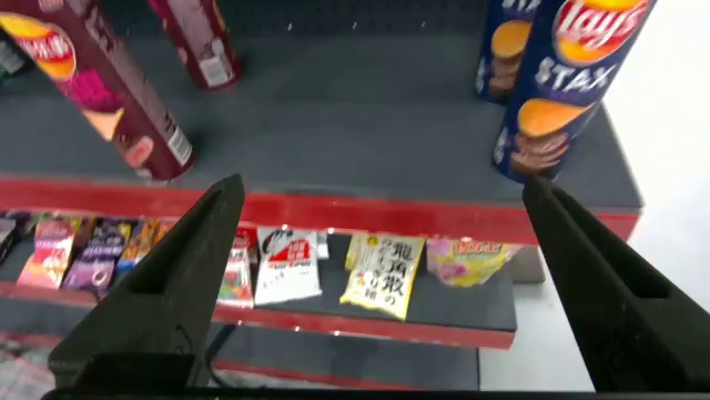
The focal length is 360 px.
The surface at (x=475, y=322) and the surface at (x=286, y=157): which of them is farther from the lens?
The surface at (x=475, y=322)
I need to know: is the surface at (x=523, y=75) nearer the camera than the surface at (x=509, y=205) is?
Yes
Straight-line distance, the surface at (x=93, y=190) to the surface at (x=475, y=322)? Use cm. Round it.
~65 cm
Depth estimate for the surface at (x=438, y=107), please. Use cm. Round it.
~44 cm
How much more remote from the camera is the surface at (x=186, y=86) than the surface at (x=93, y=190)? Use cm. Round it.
~10 cm
